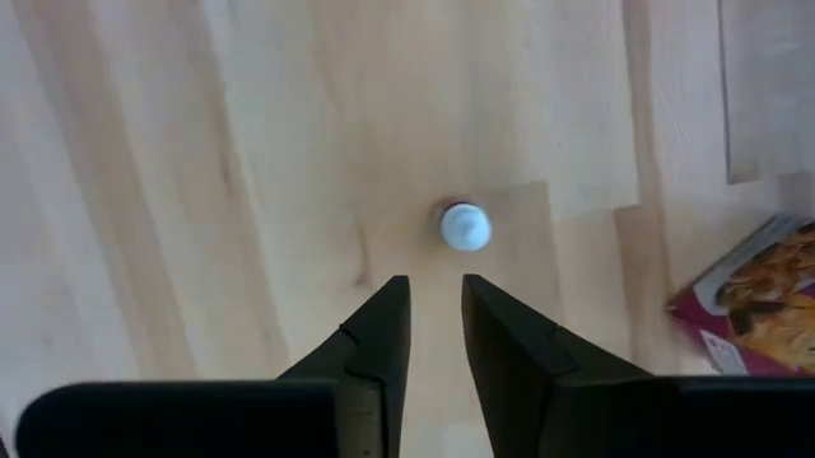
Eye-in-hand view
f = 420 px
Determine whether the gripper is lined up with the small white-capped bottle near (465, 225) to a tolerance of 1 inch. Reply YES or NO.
YES.
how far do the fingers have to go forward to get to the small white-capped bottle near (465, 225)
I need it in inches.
2.1
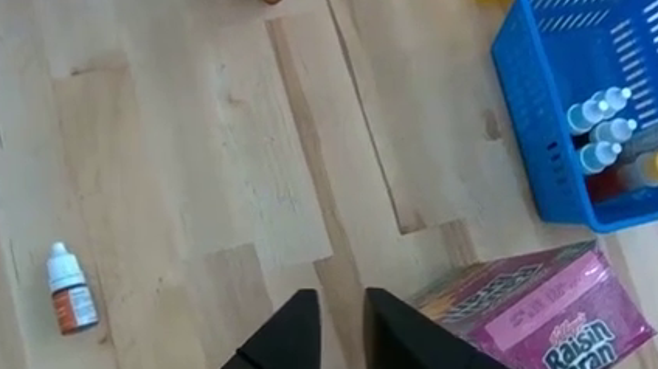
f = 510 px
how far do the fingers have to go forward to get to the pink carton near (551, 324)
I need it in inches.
2.4
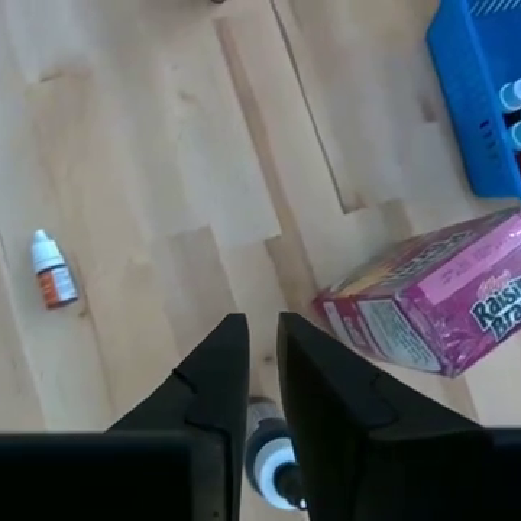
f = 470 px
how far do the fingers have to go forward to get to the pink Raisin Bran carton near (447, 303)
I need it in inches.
2.9
